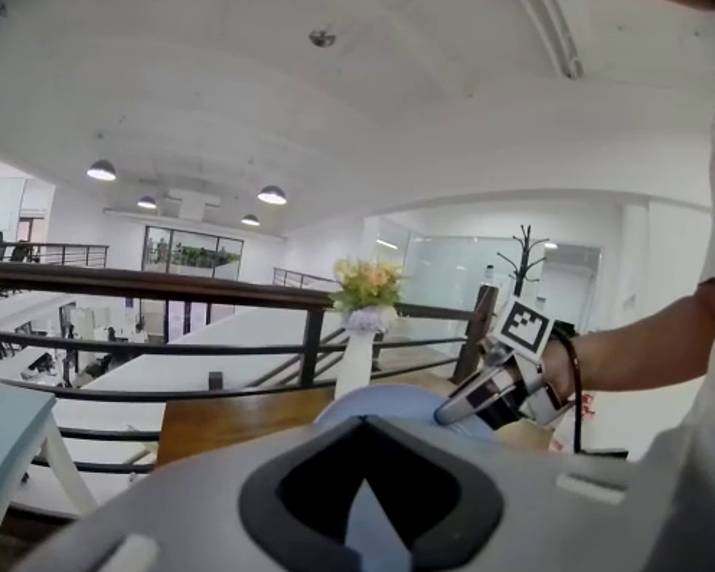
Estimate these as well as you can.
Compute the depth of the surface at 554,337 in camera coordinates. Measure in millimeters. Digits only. 216
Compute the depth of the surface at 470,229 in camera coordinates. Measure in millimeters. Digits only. 3760
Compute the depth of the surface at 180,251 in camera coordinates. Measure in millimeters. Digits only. 5178
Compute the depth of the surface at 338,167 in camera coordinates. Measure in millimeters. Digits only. 4091
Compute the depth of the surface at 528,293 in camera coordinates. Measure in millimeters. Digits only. 2936
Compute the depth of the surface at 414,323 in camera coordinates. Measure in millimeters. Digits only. 4411
